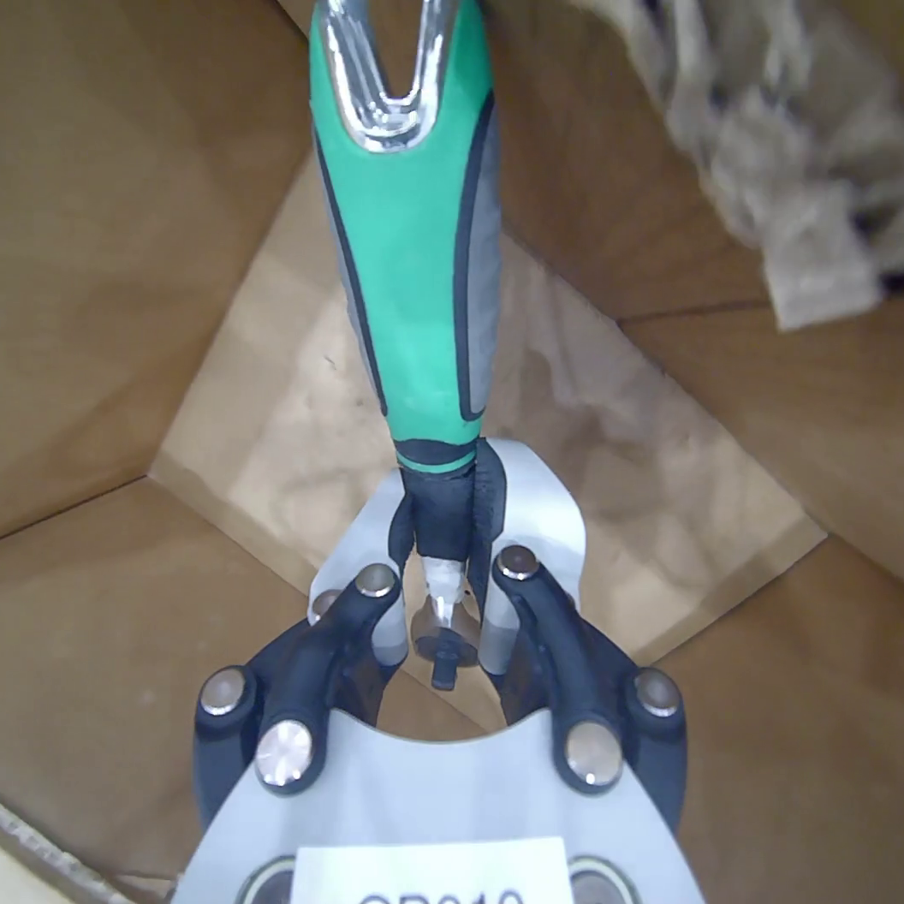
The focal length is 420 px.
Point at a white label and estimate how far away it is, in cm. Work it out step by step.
Position in the image: (526, 871)
Edges: (294, 871), (567, 871)
Span in the image = 567 − 294 = 273 px
Real span ≈ 3.6 cm
Depth = focal length × real span ÷ span in the image = 420 × 3.6 ÷ 273 = 5.5 cm
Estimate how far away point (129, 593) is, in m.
0.190
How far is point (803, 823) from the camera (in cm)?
12.7
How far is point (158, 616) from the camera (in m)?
0.190
